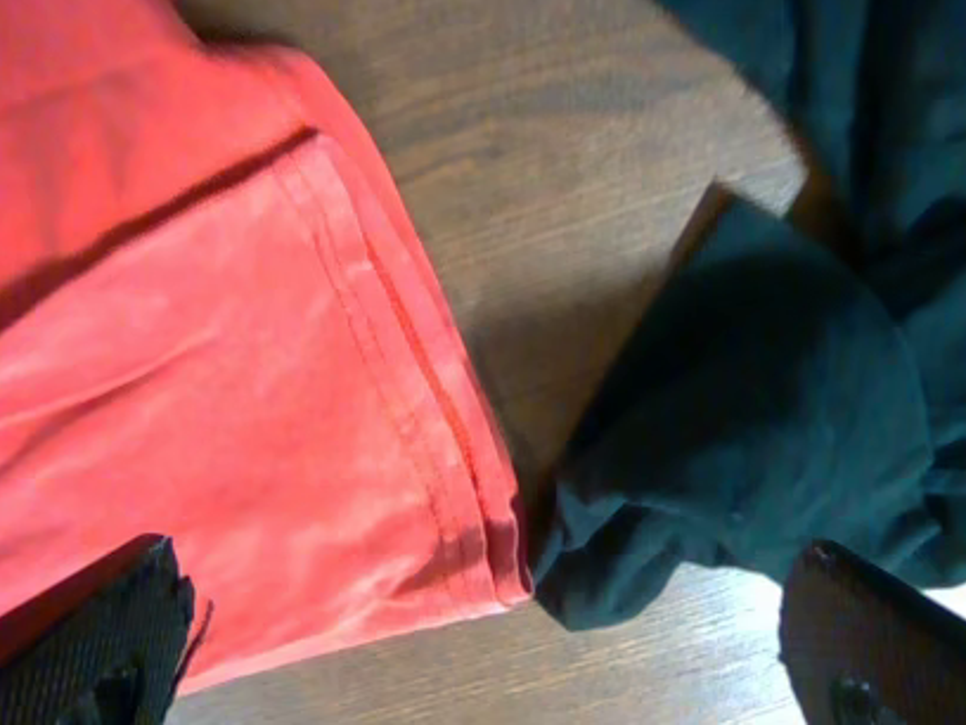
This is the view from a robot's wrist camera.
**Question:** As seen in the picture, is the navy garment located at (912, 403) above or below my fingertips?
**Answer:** Above

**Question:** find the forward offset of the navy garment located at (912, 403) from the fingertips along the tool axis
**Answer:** Around 9.9 centimetres

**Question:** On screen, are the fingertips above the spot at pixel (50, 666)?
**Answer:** Yes

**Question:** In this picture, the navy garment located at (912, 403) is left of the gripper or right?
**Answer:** Right

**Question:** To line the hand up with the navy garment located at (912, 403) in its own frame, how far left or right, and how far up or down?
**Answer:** 11.2 centimetres right and 3.8 centimetres down

